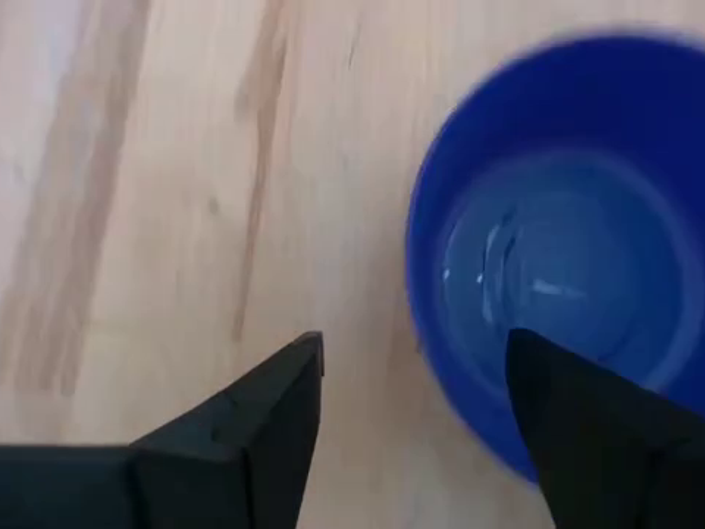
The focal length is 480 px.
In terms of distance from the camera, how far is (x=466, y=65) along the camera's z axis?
169 millimetres

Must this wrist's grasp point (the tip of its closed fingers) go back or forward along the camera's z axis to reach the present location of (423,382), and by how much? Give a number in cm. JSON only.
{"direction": "forward", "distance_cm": 4.4}

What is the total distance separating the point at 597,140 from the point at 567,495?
0.374 ft

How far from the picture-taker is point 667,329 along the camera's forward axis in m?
0.151

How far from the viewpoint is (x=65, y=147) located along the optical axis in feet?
0.521

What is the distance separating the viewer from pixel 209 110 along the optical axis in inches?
6.39

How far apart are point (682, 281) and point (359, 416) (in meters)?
0.113

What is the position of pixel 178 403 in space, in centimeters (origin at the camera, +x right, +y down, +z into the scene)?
(-5.4, 4.3, 14.8)

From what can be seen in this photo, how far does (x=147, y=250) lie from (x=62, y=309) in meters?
0.032

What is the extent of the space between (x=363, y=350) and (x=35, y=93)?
5.47 inches

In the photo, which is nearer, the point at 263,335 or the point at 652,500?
the point at 652,500

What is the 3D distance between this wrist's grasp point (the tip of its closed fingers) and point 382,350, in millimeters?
46

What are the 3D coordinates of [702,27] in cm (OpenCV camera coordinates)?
(13.2, -9.0, 17.6)

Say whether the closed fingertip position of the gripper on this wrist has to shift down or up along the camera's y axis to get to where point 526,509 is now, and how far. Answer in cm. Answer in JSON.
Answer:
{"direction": "down", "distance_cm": 5.8}

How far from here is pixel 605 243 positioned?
0.158m

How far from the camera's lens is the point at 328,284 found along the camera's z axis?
15.6cm

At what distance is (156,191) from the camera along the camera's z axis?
0.518ft

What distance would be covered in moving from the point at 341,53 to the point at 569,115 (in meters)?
0.079

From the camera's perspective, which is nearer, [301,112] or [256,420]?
[256,420]

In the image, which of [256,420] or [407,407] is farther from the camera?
[407,407]

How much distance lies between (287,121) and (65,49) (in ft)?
0.259

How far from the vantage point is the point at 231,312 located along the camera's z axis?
153 mm

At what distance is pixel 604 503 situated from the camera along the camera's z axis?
6.8 centimetres

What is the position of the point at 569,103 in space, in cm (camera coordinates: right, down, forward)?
(6.5, -4.8, 14.0)

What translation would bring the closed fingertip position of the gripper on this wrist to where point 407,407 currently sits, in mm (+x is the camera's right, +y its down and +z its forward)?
(4, 26, 42)
